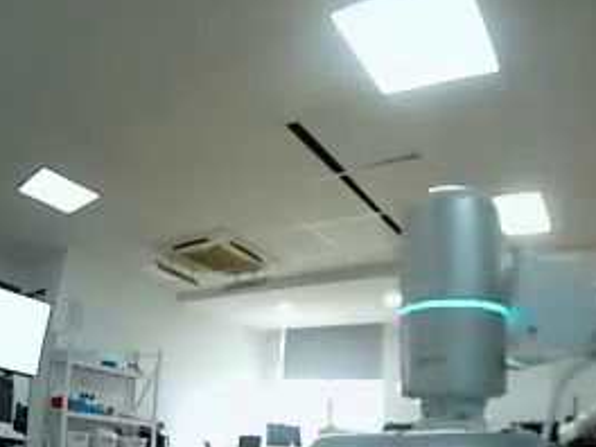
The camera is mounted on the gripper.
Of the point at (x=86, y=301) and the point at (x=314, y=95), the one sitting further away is the point at (x=86, y=301).
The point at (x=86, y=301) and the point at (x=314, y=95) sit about 3.56 m from each other.
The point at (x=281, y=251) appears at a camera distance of 4.45 m.
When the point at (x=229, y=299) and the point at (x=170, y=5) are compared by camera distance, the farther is the point at (x=229, y=299).
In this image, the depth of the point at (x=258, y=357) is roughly 6.07 m.
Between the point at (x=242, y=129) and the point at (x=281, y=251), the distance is 1.83 m.
